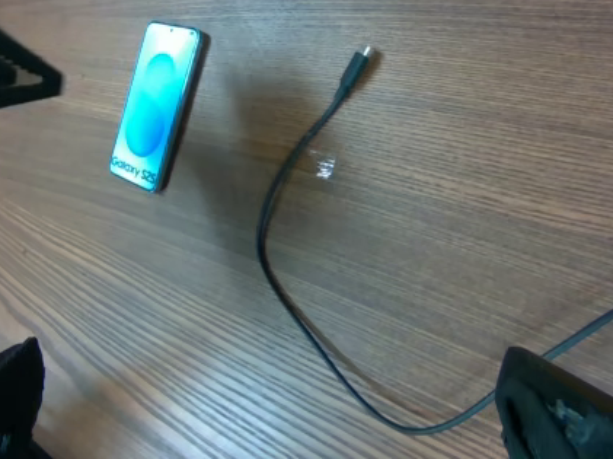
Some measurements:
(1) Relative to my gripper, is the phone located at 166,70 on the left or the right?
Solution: left
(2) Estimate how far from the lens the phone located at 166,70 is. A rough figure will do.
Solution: about 41 cm
